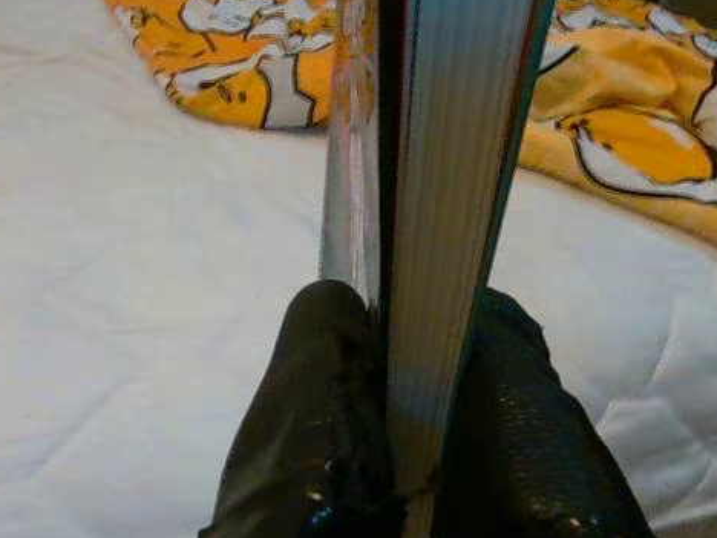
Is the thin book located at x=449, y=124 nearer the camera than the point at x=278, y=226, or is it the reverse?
the thin book located at x=449, y=124

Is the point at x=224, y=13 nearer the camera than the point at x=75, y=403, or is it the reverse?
the point at x=75, y=403

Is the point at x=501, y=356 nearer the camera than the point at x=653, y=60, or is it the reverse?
the point at x=501, y=356

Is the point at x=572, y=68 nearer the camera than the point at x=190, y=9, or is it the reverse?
the point at x=572, y=68

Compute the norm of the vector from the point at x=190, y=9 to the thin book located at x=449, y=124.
roughly 876 millimetres

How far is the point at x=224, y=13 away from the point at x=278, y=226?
approx 494 millimetres

